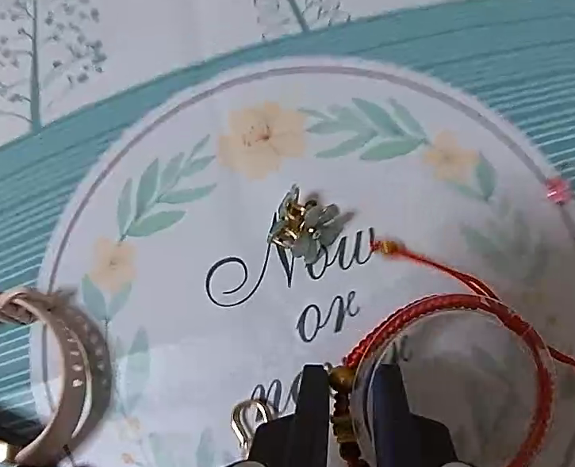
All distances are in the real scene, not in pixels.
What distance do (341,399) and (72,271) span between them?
10.6cm

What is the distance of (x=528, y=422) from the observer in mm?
129

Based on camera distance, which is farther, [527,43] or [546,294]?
[527,43]

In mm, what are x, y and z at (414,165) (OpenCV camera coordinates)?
(44, -24, 167)

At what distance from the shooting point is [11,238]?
0.580ft

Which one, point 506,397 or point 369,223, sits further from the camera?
point 369,223

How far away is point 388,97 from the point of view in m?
0.18

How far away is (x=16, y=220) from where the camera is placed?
0.18 metres

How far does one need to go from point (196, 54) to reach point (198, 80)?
0.61 inches

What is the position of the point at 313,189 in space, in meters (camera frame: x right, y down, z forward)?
(0.009, -0.015, 0.168)

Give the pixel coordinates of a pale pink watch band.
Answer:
(20, 380)

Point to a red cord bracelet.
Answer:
[456,312]

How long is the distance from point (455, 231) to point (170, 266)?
97 mm

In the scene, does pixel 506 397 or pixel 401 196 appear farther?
pixel 401 196

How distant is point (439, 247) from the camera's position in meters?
0.15

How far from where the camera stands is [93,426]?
0.477 feet

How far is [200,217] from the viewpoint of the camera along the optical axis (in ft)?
0.55

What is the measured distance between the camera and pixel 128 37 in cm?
21.0

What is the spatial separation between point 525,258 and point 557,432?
2.32 inches
